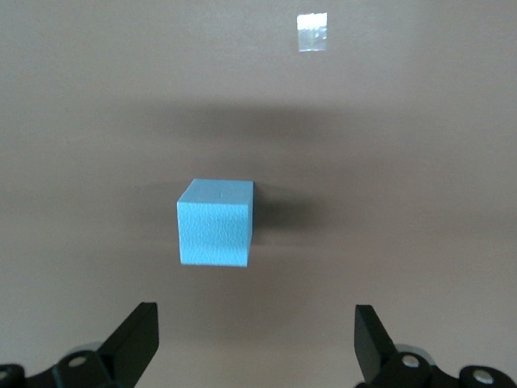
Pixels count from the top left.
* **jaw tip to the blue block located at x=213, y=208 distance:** 132 mm
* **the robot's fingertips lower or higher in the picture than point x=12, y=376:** higher
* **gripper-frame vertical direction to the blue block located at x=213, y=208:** up
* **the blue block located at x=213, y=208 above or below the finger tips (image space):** above
